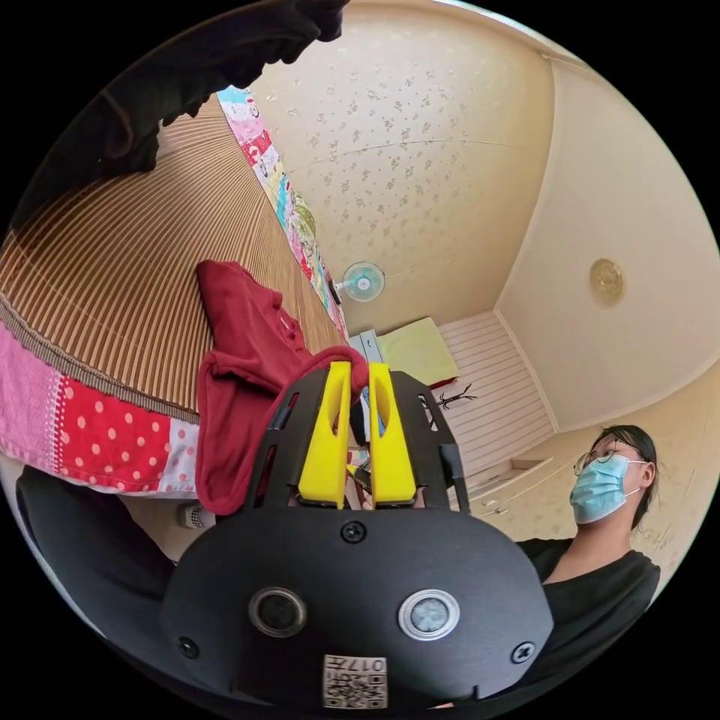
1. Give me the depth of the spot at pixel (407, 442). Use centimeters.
7.7 cm
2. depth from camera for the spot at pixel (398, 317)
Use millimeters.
2445 mm
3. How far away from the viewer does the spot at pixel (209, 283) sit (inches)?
8.0 in
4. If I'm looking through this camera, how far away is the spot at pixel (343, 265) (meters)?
1.643 m
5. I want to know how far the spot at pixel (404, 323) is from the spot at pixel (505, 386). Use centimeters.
150.9 cm
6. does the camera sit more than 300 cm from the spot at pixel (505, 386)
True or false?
false
